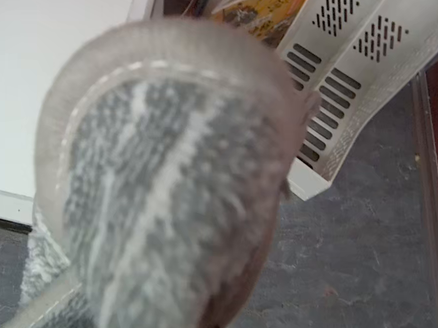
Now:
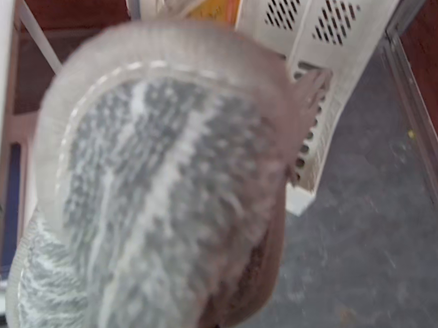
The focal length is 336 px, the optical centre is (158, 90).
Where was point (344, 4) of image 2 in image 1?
[395, 25]
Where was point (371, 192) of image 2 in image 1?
[372, 198]
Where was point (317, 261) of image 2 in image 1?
[313, 243]
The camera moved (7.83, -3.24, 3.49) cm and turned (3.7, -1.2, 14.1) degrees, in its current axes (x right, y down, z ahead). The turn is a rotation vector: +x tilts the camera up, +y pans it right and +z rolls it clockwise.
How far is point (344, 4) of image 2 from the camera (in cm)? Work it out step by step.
In image 1: (395, 25)
Lens distortion: small, but non-square pixels can throw off triangulation
Depth by eye ≈ 48.3 cm
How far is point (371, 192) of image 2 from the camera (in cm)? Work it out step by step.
In image 1: (372, 198)
Lens distortion: small, but non-square pixels can throw off triangulation
Depth by eye ≈ 48.5 cm
